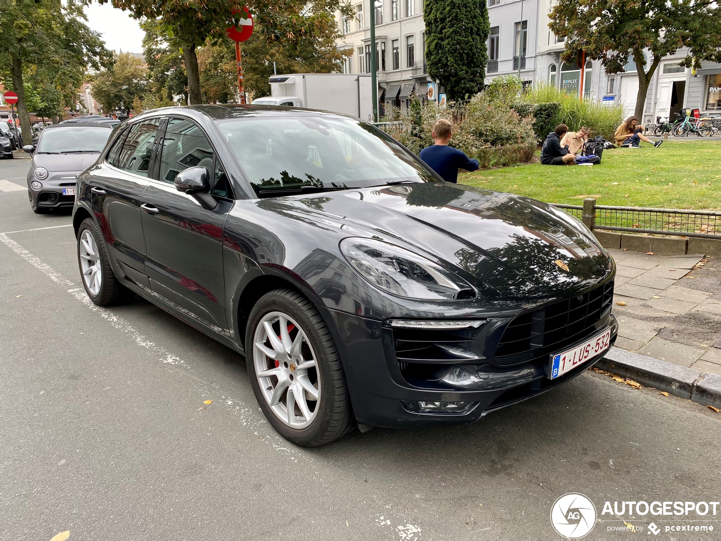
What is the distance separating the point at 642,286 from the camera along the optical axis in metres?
5.18

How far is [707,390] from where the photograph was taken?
10.8 ft

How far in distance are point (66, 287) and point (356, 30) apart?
165 feet

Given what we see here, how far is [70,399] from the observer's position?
11.4ft

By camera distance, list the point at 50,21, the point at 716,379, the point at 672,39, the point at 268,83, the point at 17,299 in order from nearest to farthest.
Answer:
the point at 716,379 < the point at 17,299 < the point at 672,39 < the point at 50,21 < the point at 268,83

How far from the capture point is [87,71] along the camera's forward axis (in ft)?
109

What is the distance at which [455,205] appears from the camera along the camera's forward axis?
129 inches

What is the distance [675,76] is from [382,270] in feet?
121

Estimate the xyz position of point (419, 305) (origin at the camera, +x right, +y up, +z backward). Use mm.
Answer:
(249, -146, -2373)

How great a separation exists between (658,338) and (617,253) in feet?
8.03

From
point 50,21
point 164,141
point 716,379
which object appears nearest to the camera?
point 716,379

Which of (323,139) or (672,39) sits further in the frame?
(672,39)

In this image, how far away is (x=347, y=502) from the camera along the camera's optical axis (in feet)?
8.19

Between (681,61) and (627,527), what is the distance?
105 ft

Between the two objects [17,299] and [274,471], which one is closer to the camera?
[274,471]

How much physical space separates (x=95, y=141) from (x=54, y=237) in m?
3.85

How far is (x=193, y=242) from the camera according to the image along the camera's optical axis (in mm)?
3434

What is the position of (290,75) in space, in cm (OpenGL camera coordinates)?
(-240, 671, -1930)

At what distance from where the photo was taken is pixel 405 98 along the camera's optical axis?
158 ft

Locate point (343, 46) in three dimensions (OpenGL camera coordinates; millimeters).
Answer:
(-1585, 21051, -52688)

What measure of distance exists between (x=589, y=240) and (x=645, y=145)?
16071mm

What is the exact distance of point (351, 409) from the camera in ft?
8.63

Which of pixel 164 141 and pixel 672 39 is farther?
pixel 672 39
